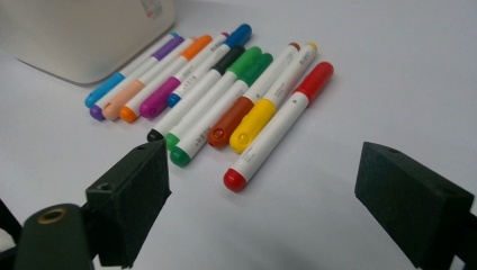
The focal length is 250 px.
Determine whether the yellow marker at (262, 113) is narrower than 30 millimetres.
a. Yes b. No
a
From this vantage point, how far off is the red-capped marker at (239, 174)?
a. 156 millimetres b. 107 millimetres
a
From this photo, how wide is the red-capped marker at (239, 174)?
a. 30 millimetres b. 14 millimetres
b
